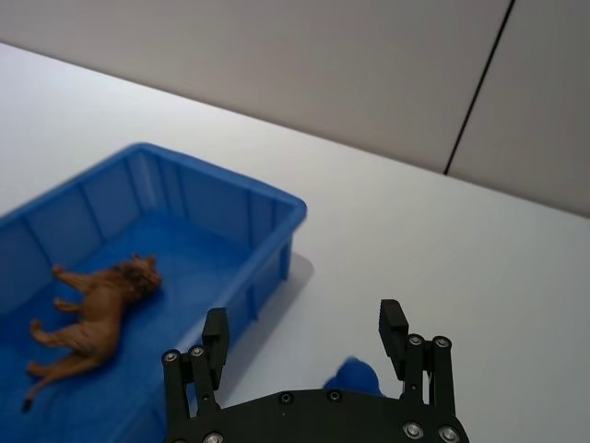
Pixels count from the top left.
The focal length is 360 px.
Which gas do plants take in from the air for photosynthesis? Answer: Carbon dioxide
What is the depth value of the spot at pixel (312, 353)? Use a full sentence. Answer: The camera's distance to the spot at pixel (312, 353) comes out to 0.265m.
What distance is the spot at pixel (96, 150) from the camera at? Use a full sentence. Answer: From where the picture was taken, the spot at pixel (96, 150) is about 0.448m away.
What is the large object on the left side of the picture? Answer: It is a blue plastic bin with an open top.
the spot at pixel (173, 88) further from lens than the point near (97, 315)
Return a boolean. Answer: True
Please tell me the depth of the spot at pixel (128, 305) as seen from the camera. Use a full sentence. Answer: Along the camera's viewing axis, the spot at pixel (128, 305) is 0.281m out.
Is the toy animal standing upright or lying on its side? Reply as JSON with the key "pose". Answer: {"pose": "lying on its side"}
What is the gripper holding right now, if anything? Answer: Nothing, its fingers are open
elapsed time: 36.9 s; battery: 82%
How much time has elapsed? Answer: 36.9 s
